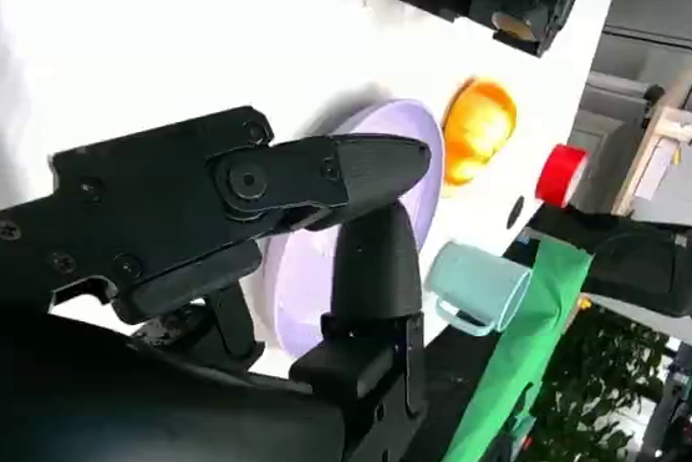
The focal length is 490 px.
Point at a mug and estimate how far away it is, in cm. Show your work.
Pixel: (474, 283)
Edges: (430, 273), (518, 308)
Span in pixels = √((518 - 430)² + (308 - 273)²) = 95 px
Physical span ≈ 11.1 cm
Depth = focal length × physical span / span in pixels = 490 × 11.1 / 95 = 57.3 cm
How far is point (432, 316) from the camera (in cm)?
64.3
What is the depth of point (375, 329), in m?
0.118
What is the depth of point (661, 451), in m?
5.204
